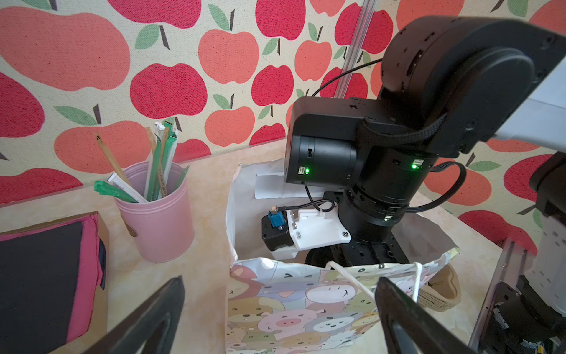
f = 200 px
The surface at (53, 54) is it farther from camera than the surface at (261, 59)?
no

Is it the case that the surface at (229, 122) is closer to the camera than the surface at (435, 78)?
no

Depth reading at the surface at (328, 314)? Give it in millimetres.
~216 mm

